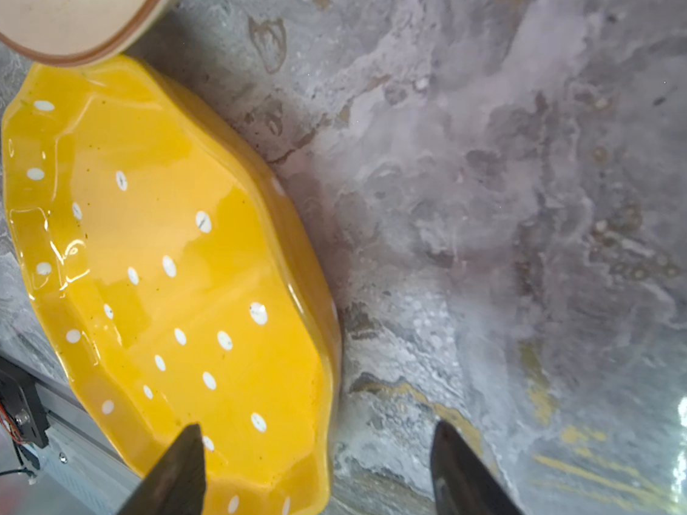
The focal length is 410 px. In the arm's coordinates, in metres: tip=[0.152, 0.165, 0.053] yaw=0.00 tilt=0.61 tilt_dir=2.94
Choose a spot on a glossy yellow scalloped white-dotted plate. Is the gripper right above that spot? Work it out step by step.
Glossy yellow scalloped white-dotted plate: pixel (170, 269)
Spot straight below the gripper: (390, 341)
Offset right in the picture ≈ -0.093 m
Offset up in the picture ≈ 0.001 m
Picture right, in the arm's axes = (cos(yaw), sin(yaw)) = (cos(0.00), sin(0.00)) = (1.000, 0.000)
Picture up, in the arm's axes = (-sin(yaw), cos(yaw)) = (0.000, 1.000)
Move = offset right × picture right + offset up × picture up = -0.093 × (1.000, 0.000) + 0.001 × (0.000, 1.000) = (-0.093, 0.001) m
Target = tip + move = (0.152, 0.165) + (-0.093, 0.001) = (0.059, 0.166) m
Distance to move = √((-0.093)² + 0.001²) = 0.093 m
Lined up (within 0.02 m)? 0.093 ≥ 0.02, so no
